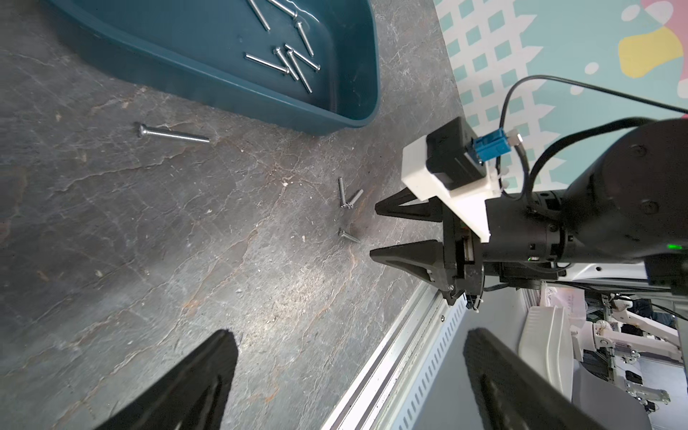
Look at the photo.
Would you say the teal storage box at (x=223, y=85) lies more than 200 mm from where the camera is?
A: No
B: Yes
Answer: A
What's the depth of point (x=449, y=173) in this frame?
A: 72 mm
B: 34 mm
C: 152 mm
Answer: C
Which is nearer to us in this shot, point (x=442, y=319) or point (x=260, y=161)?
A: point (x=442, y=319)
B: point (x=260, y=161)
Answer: B
